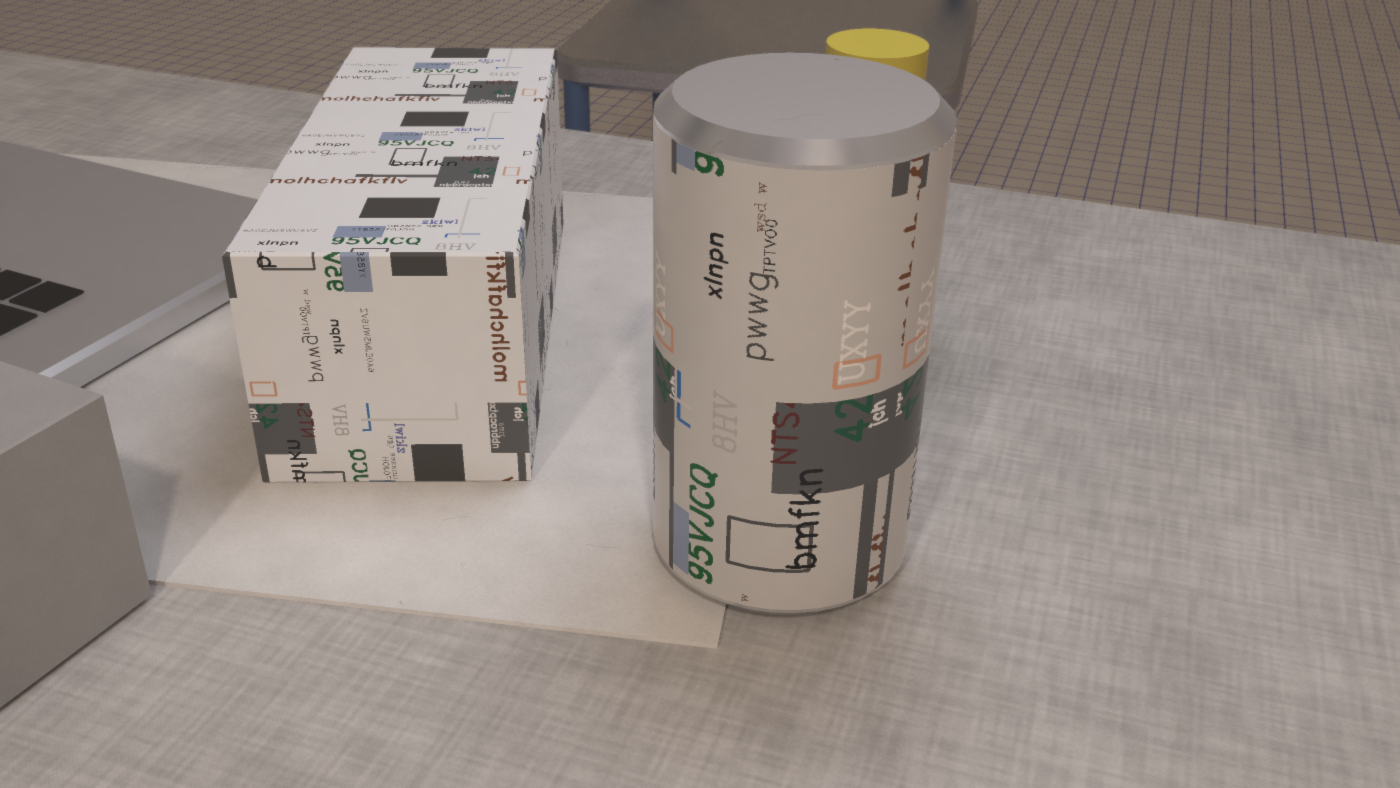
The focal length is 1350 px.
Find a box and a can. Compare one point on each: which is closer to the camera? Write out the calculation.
Box: at (405, 272), depth ≈ 34.4 cm
Can: at (792, 322), depth ≈ 28.5 cm
Depths: 28.5 < 34.4
Closer: can
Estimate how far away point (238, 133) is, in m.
0.615
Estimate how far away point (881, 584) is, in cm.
33.5
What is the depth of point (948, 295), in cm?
48.6
